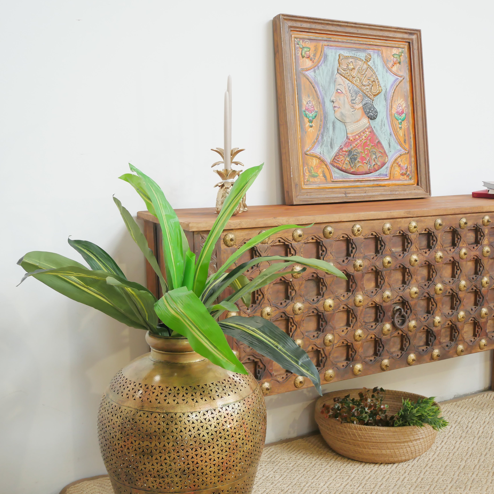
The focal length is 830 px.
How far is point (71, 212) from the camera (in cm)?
205.4
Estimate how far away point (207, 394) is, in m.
1.70
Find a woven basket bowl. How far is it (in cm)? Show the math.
Pixel: (375, 435)
Edges: (317, 423), (432, 443)
Span in the image = √((432 − 317)² + (443 − 423)²) = 117 px
Real span ≈ 31.1 cm
Depth = focal length × real span ÷ span in the image = 830 × 31.1 ÷ 117 = 220.6 cm
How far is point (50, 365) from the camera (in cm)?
206.9
